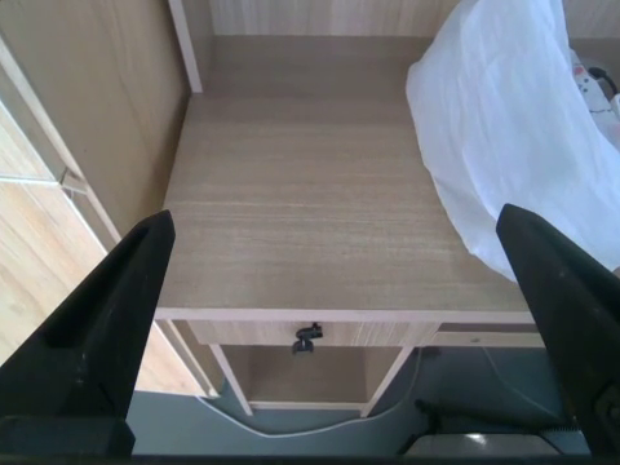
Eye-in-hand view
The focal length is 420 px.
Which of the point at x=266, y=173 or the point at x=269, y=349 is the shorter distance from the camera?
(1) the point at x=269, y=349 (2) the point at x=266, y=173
2

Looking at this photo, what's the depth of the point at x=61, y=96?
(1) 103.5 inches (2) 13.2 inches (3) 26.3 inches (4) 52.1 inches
2

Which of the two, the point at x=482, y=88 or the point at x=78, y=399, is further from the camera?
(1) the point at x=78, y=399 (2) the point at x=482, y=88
2

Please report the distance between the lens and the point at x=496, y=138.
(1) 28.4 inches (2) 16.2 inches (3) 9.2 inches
2

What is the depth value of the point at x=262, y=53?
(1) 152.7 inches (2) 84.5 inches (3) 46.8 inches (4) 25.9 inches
4

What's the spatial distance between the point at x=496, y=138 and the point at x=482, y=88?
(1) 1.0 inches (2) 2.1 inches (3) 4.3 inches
2

